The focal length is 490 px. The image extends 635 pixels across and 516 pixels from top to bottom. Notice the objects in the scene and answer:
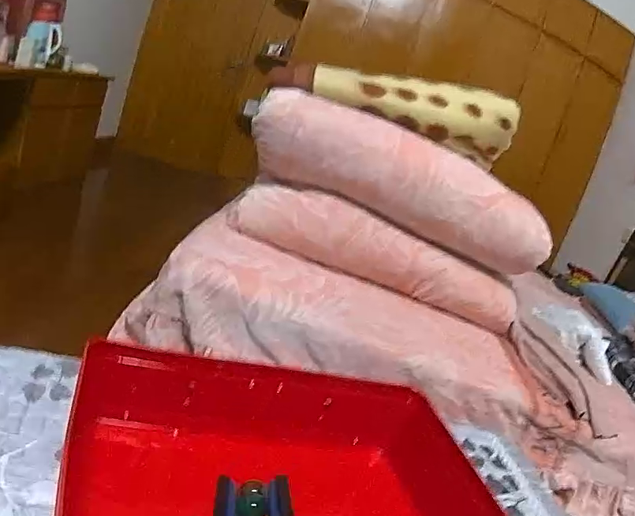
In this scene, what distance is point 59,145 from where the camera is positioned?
2.151m

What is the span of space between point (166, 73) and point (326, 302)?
334.3cm

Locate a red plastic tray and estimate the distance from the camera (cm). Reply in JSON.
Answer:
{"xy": [110, 459], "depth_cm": 26.2}

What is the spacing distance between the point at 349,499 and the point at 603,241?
313.4cm

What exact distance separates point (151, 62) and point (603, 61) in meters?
3.439

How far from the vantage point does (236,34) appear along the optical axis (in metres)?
3.419

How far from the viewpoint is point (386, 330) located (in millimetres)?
818

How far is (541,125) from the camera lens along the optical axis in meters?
3.141

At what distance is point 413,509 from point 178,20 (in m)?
3.909

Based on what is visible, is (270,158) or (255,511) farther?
(270,158)

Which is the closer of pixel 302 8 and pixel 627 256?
pixel 627 256

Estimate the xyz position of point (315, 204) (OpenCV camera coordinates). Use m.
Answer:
(-0.003, -0.102, 0.925)

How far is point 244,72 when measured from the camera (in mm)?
3486

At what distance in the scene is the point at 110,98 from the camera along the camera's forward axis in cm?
336.3

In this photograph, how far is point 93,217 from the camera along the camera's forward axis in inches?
80.44

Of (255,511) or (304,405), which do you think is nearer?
(255,511)

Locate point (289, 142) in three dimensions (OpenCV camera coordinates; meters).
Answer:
(-0.048, -0.218, 0.894)

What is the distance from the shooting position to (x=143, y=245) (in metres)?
1.929
